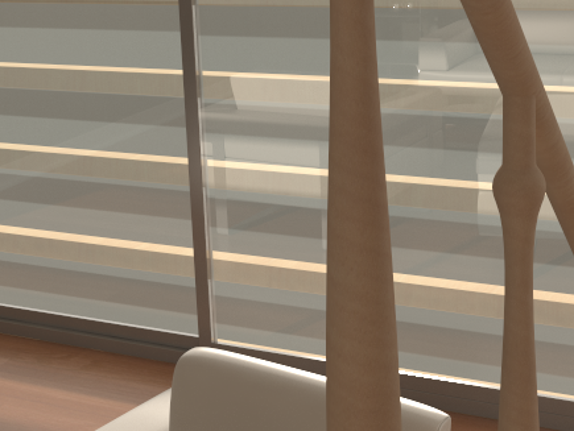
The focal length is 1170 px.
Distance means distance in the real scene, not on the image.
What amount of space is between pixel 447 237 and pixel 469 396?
50cm

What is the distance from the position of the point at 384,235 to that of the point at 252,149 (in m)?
2.97

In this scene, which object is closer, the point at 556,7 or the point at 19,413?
the point at 556,7

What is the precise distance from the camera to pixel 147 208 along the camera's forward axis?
4.00 metres

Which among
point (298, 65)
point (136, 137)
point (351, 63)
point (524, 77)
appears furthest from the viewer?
point (136, 137)

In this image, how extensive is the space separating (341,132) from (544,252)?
276 cm

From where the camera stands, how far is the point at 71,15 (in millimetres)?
3906

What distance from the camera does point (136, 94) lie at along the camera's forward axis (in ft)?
12.7

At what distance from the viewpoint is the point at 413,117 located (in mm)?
3460

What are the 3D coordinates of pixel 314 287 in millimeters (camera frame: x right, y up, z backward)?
(88, -229, -3771)

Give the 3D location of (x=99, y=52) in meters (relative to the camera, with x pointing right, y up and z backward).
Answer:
(-0.63, 0.55, -3.90)

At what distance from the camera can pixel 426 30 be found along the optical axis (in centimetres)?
336

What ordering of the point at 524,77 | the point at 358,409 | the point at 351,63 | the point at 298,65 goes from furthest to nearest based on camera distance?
the point at 298,65
the point at 524,77
the point at 358,409
the point at 351,63

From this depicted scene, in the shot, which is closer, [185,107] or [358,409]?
[358,409]

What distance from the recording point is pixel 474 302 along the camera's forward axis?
11.6 feet

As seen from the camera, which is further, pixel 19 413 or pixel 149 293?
pixel 149 293

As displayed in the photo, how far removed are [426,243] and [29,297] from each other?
1.59 meters

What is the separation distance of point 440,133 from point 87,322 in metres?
1.55

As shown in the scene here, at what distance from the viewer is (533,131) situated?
113 cm

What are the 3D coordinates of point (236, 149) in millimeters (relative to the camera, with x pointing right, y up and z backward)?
(-161, 212, -3751)

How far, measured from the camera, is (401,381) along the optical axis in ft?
12.2

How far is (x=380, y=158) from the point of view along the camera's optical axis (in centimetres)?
75

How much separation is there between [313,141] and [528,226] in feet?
8.15
